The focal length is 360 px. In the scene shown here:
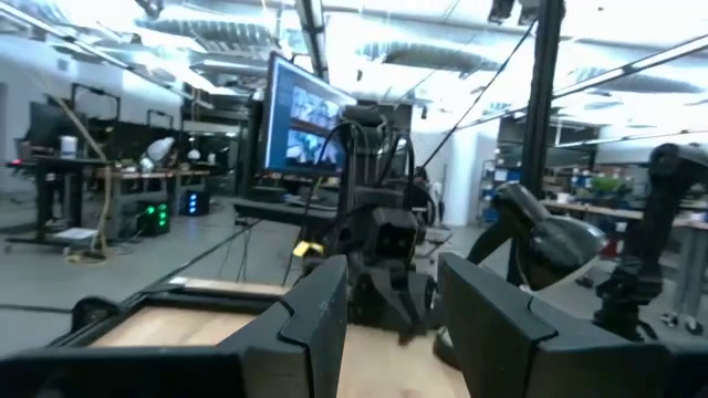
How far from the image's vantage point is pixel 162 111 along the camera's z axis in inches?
214.39

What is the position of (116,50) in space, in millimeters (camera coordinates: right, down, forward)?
(-3444, -2190, 5082)

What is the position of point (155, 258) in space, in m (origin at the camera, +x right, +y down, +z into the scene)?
(-2.060, 0.566, 3.640)

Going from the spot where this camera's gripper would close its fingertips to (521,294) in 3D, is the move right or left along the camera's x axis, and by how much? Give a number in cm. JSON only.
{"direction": "right", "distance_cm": 2.5}

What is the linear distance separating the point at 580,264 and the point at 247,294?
0.602 m

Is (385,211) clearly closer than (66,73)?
Yes

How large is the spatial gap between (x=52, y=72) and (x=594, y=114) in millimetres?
7685

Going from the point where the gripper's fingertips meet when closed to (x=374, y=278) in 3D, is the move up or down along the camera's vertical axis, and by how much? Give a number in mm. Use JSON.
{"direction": "down", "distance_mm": 53}

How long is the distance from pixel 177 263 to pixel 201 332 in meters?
3.339

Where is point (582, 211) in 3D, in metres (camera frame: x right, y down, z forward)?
(2.669, 0.105, 4.205)

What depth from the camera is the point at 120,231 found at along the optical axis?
3988 mm

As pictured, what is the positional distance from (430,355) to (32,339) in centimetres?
244.1

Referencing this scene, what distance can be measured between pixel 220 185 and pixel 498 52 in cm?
443.6

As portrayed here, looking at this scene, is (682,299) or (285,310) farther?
(682,299)

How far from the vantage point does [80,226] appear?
12.475 feet

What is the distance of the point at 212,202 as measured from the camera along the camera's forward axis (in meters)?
5.737

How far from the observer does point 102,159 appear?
3.661m

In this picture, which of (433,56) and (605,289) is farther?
(433,56)

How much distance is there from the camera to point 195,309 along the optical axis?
2.236ft

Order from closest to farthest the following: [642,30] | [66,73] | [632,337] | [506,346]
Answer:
[506,346] < [632,337] < [642,30] < [66,73]

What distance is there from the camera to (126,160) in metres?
4.140

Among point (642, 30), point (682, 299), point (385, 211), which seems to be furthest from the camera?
point (642, 30)

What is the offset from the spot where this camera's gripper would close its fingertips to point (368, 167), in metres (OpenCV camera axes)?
(0.008, -0.073, 0.435)

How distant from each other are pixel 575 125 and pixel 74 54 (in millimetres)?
7356

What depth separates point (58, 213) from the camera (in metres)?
3.721

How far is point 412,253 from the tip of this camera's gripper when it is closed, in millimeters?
292

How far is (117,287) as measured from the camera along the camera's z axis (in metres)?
2.815
